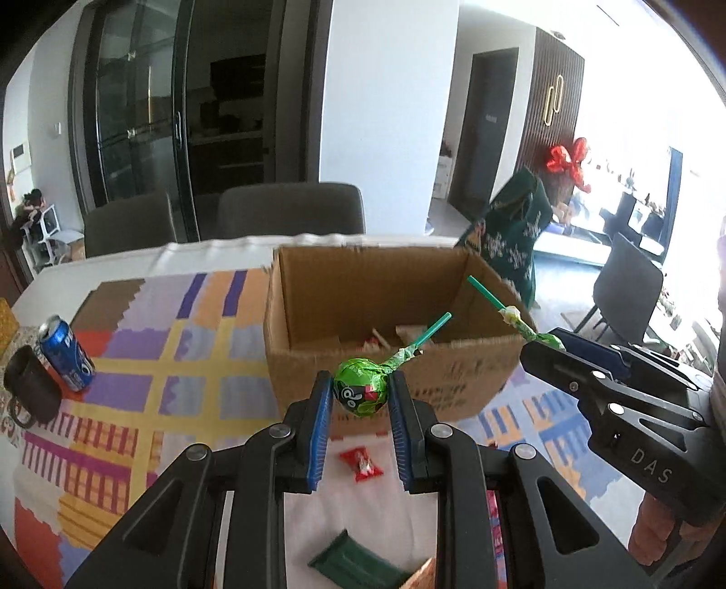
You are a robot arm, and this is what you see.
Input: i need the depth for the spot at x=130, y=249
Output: 61.7 cm
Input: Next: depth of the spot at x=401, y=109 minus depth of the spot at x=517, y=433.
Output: 77.8 cm
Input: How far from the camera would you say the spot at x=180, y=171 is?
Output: 114.0 cm
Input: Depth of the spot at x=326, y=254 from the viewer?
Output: 29.1 cm
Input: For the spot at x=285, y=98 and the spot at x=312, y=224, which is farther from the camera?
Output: the spot at x=285, y=98
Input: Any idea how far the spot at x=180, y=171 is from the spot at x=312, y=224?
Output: 111.4 cm
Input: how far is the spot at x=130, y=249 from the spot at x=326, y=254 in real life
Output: 74.1 cm
